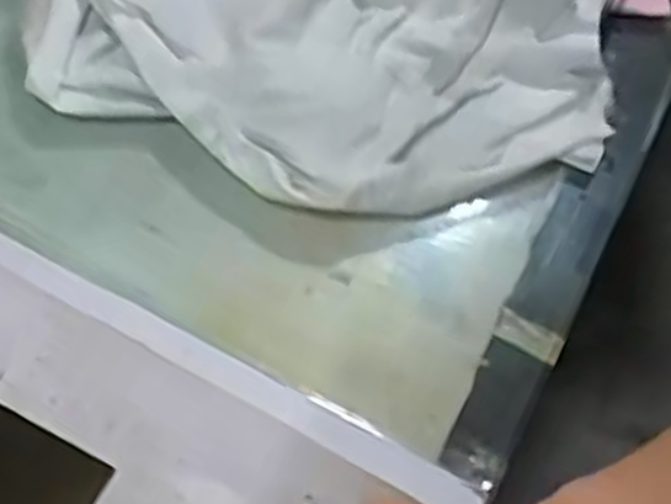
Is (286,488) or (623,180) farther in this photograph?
(623,180)

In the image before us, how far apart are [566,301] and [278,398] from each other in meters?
0.14

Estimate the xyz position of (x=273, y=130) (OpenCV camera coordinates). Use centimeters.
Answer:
(-2.7, -5.4, 42.1)

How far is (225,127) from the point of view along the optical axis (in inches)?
16.80

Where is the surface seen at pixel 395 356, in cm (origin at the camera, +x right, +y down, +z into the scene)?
(2.4, 4.3, 39.6)

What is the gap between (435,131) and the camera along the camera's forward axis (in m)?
0.44

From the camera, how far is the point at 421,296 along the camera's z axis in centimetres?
41.2

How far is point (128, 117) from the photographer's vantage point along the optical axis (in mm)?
440

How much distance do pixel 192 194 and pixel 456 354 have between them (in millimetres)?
136

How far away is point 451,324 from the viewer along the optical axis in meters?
0.41

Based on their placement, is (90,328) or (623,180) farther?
(623,180)

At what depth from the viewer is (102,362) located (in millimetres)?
373

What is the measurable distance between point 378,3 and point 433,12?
28 mm

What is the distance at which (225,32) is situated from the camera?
44.6cm

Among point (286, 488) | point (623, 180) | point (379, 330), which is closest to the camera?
point (286, 488)

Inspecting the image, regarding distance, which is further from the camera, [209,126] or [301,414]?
[209,126]

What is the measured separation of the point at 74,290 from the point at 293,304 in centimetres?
9.2

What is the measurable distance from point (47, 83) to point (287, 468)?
21.9 cm

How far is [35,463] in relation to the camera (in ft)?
1.14

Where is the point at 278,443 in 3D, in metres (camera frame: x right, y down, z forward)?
(-0.022, 0.072, 0.362)

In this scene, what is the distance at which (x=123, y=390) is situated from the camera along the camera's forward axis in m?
0.37

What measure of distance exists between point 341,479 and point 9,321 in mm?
148

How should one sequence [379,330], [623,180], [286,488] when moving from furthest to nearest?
[623,180], [379,330], [286,488]
